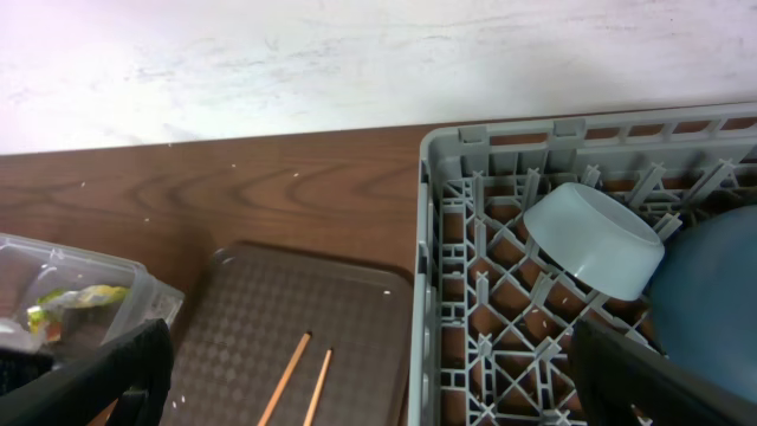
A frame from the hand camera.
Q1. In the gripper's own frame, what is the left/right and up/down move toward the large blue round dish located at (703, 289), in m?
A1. Right: 0.251 m and down: 0.105 m.

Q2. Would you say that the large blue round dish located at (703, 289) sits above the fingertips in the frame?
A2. Yes.

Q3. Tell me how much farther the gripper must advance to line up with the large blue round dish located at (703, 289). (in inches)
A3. 6.7 in.

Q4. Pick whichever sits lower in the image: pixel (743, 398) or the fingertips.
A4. Pixel (743, 398).

